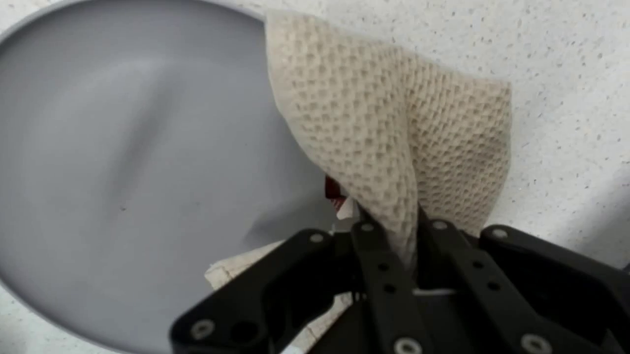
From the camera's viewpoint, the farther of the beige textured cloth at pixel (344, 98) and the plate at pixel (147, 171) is the plate.
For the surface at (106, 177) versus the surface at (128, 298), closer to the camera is the surface at (106, 177).
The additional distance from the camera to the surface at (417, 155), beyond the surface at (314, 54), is 3 cm.
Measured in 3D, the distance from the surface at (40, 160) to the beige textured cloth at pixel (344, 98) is 20 cm.
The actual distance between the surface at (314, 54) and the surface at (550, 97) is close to 18 cm.
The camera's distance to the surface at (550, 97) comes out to 23 cm.
